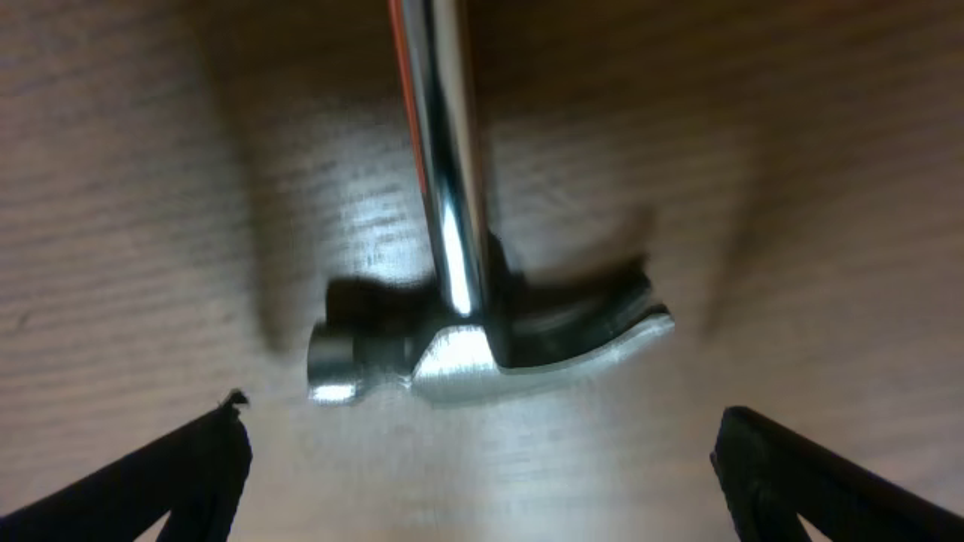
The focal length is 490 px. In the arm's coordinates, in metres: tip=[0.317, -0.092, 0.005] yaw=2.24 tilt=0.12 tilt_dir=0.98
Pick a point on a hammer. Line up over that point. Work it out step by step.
Hammer: at (473, 337)
Going straight down, the gripper lands at: (474, 379)
Gap right in the picture ≈ -0.001 m
Gap up in the picture ≈ 0.025 m
Picture right, in the arm's axes = (cos(yaw), sin(yaw)) = (cos(2.24), sin(2.24)) = (-0.620, 0.784)
Picture up, in the arm's axes = (-sin(yaw), cos(yaw)) = (-0.784, -0.620)
Move = gap right × picture right + gap up × picture up = -0.001 × (-0.620, 0.784) + 0.025 × (-0.784, -0.620) = (-0.019, -0.016) m
Target = tip + move = (0.317, -0.092) + (-0.019, -0.016) = (0.298, -0.108) m
Length of the move = √((-0.019)² + (-0.016)²) = 0.025 m
Lined up to begin with (within 0.02 m)? 0.025 ≥ 0.02, so no
